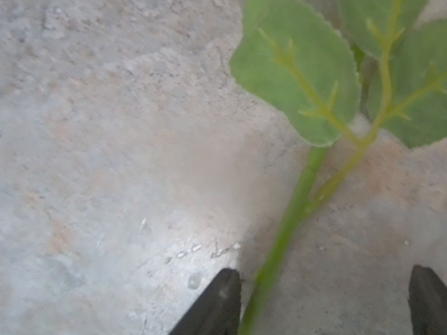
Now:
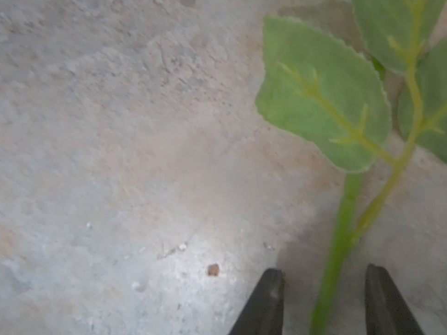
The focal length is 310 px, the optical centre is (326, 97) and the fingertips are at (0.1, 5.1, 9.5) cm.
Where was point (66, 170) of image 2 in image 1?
[122, 168]
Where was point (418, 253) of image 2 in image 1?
out of view
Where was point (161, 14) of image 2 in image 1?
[221, 16]
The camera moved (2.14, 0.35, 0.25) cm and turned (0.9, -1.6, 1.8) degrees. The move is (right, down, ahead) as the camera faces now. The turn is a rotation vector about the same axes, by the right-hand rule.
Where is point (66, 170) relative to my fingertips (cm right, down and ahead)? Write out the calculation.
In image 1: (122, 168)
Lens distortion: small
Without the rotation = (122, 168) rotated by (-0.9, 1.6, -1.8) degrees = (136, 178)
Shift in x = 136 - 66 = 70 px
Pixels from centre = 136 - 326 = -190 px
Depth = (focal length * move right - pixels from centre * move ahead) / shift = (310 * 2.14 - (-190) * 0.25) / 70 = (663.4 - (-47.5)) / 70 = 710.9 / 70 = 10.2 cm
Right of the camera ≈ -8.6 cm
Down from the camera ≈ 2.2 cm
From the fingertips = (right, down, depth) - fingertips = (-8.6, 2.2, 10.2) - (0.1, 5.1, 9.5) = (-8.7, -2.9, 0.7) cm
Is that point where the fingertips would close? no
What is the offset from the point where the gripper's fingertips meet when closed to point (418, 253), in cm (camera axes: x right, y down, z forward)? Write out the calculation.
In image 1: out of view, so can't triangulate
Estimated depth ≈ 10.0 cm
Right of the camera ≈ 3.0 cm
Down from the camera ≈ 4.7 cm
From the fingertips = (right, down, depth) - fingertips = (3.0, 4.7, 10.0) - (0.1, 5.1, 9.5) = (2.9, -0.4, 0.5) cm
Is that point where the fingertips would close? maybe
